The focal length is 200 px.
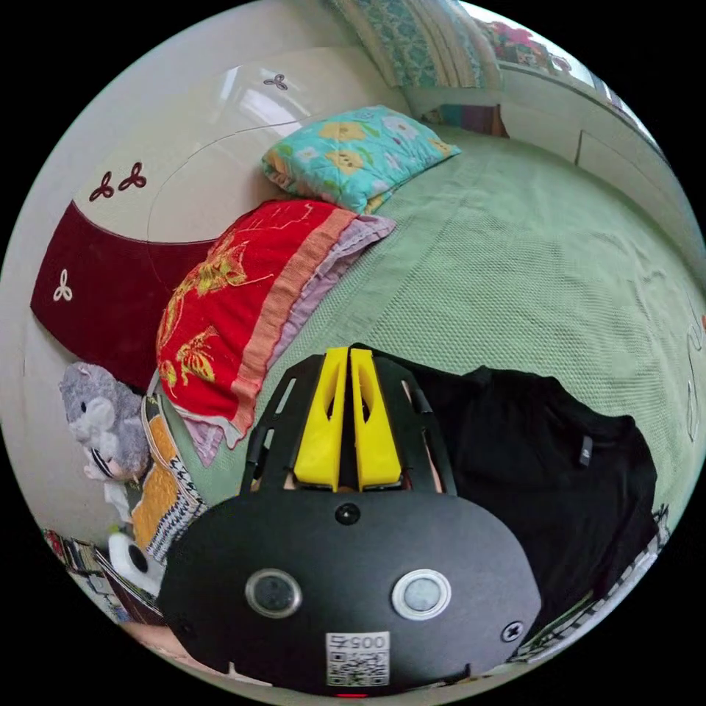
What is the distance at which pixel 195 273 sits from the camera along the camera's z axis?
0.31 metres

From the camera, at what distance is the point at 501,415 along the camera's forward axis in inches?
7.13

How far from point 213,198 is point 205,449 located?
1.894 feet

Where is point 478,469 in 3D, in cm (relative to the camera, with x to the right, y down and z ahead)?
(12.9, 11.7, 17.2)

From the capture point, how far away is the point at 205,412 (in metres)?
0.30

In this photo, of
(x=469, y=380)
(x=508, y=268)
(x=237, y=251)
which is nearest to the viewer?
(x=469, y=380)

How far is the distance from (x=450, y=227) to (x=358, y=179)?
0.20m

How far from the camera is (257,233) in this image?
31.0 centimetres

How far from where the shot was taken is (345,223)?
31.7 centimetres

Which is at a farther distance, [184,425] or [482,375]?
[184,425]

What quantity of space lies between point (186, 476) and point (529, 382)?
632 millimetres

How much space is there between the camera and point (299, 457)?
0.06m

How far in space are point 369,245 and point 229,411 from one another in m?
0.39

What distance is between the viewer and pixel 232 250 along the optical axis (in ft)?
0.99

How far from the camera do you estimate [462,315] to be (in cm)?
24.9

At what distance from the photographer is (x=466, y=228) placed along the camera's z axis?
0.963 feet

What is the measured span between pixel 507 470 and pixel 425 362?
158mm

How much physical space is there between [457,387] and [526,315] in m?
0.15

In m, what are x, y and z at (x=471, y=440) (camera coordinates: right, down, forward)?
(0.123, 0.088, 0.186)

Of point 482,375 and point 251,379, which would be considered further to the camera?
point 251,379

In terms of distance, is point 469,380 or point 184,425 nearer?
point 469,380

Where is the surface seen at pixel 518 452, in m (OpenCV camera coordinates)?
(0.173, 0.100, 0.160)

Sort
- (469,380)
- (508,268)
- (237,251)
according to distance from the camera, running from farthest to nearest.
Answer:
(237,251), (508,268), (469,380)
